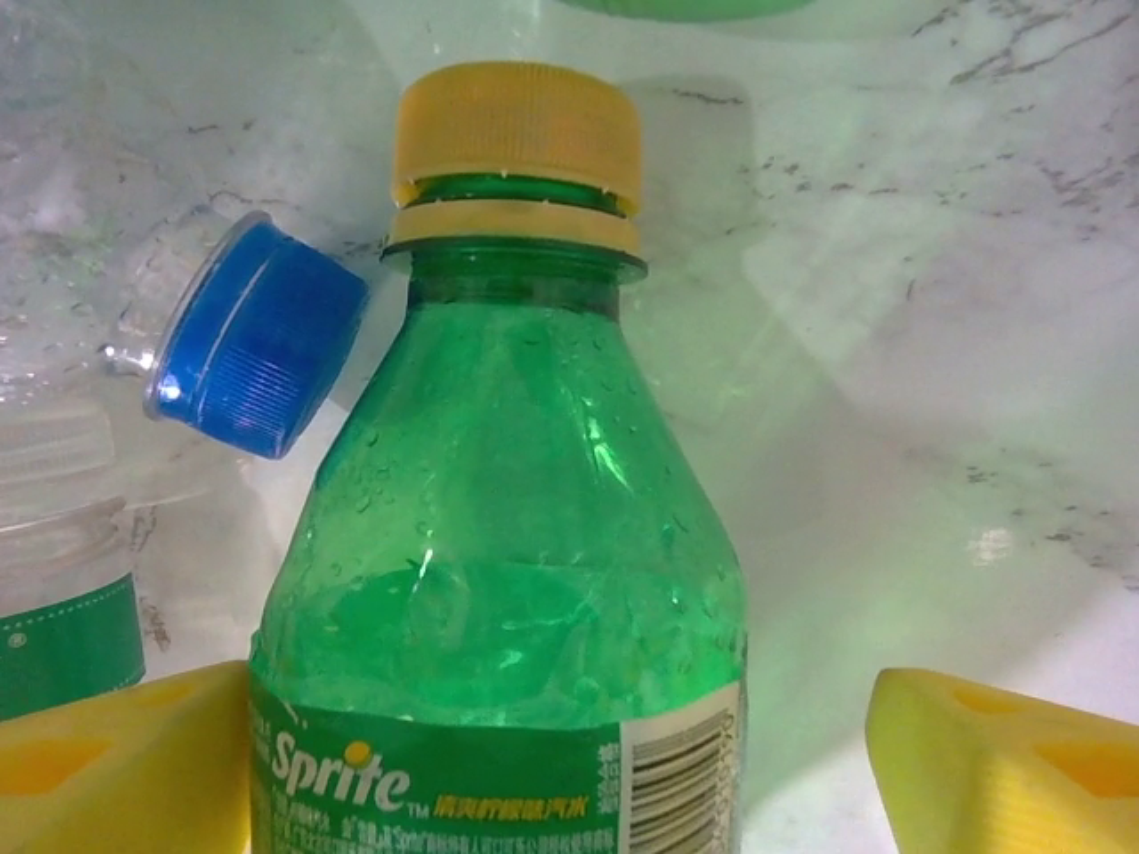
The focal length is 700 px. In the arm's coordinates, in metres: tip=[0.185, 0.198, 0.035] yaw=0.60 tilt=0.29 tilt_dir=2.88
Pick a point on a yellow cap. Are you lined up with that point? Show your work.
Yellow cap: at (531, 120)
Going straight down, the gripper lands at: (605, 612)
Offset right in the picture: about -0.004 m
Offset up in the picture: about 0.072 m
Picture right, in the arm's axes = (cos(yaw), sin(yaw)) = (cos(0.60), sin(0.60)) = (0.825, 0.565)
Picture up, in the arm's axes = (-sin(yaw), cos(yaw)) = (-0.565, 0.825)
Move = offset right * picture right + offset up * picture up = -0.004 * (0.825, 0.565) + 0.072 * (-0.565, 0.825) = (-0.044, 0.057) m
Goal = tip + move = (0.185, 0.198) + (-0.044, 0.057) = (0.141, 0.255) m
Length of the move = sqrt((-0.044)^2 + 0.057^2) = 0.072 m
Lined up (within 0.02 m)? 0.072 >= 0.02, so no
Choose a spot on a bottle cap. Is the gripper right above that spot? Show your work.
Bottle cap: at (262, 330)
Going straight down, the gripper lands at: (605, 612)
Offset right in the picture: about -0.041 m
Offset up in the picture: about 0.048 m
Picture right, in the arm's axes = (cos(yaw), sin(yaw)) = (cos(0.60), sin(0.60)) = (0.825, 0.565)
Picture up, in the arm's axes = (-sin(yaw), cos(yaw)) = (-0.565, 0.825)
Move = offset right * picture right + offset up * picture up = -0.041 * (0.825, 0.565) + 0.048 * (-0.565, 0.825) = (-0.061, 0.016) m
Goal = tip + move = (0.185, 0.198) + (-0.061, 0.016) = (0.124, 0.214) m
Length of the move = sqrt((-0.061)^2 + 0.016^2) = 0.063 m
Lined up (within 0.02 m)? 0.063 >= 0.02, so no
